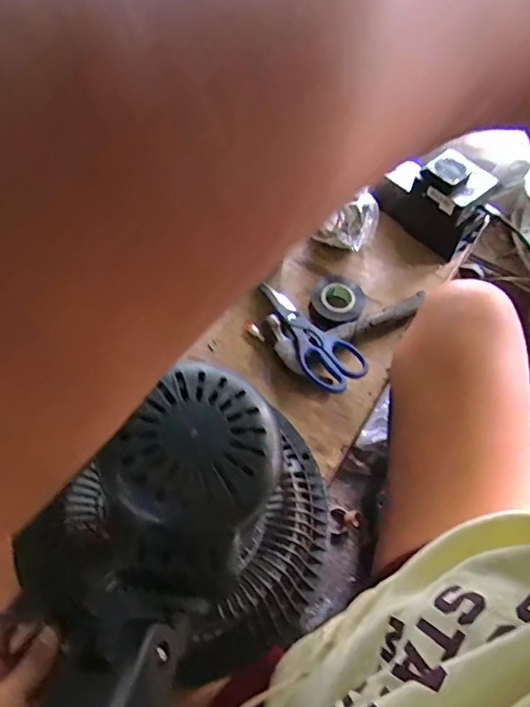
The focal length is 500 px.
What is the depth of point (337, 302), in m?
0.621
